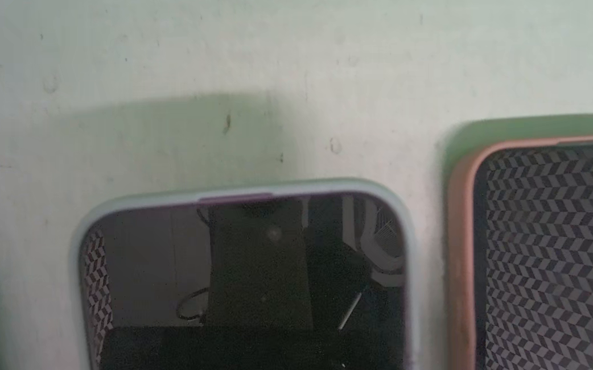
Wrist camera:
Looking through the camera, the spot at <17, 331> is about 9.8 cm away.
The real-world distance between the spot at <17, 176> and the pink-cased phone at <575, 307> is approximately 18.0 cm.
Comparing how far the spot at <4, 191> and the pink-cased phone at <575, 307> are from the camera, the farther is the pink-cased phone at <575, 307>.
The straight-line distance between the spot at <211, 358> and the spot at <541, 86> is 13.4 cm.
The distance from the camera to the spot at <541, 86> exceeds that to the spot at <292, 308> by 6.2 cm.
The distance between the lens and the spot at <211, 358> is 8.0 cm.
